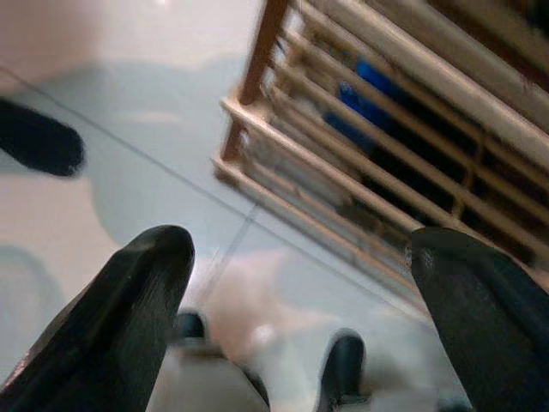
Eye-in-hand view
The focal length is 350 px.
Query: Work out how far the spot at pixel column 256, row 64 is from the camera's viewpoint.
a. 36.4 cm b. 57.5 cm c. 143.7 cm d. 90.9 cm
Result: a
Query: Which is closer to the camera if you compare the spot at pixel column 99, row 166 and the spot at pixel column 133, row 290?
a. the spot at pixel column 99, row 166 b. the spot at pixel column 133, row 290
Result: b
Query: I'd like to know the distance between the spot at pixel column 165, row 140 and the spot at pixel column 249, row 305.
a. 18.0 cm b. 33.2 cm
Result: b
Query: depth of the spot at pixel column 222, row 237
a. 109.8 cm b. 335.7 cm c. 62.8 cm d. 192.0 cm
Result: c
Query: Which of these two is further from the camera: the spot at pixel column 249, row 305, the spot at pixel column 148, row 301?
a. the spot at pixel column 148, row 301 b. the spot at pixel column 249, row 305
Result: b
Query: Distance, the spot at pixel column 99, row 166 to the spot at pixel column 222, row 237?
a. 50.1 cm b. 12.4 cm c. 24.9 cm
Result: c
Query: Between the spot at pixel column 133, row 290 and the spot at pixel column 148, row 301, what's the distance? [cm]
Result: 0.7 cm
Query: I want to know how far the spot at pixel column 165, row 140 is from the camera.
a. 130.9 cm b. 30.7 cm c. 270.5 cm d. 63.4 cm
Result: d
